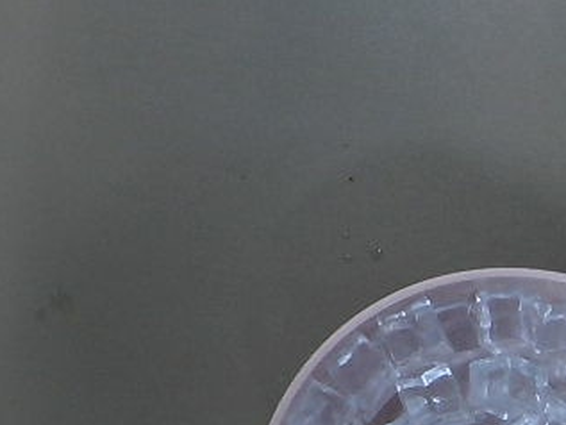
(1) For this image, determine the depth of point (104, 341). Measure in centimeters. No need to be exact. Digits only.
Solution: 42
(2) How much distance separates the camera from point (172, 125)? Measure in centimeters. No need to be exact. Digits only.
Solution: 43
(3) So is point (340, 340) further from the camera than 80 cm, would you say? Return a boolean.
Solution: false
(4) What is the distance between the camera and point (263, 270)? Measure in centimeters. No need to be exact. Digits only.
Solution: 42
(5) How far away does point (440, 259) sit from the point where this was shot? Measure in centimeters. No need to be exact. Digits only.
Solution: 42
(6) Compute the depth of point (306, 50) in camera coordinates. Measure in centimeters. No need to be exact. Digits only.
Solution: 43
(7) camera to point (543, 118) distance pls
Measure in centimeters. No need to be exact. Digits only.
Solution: 43
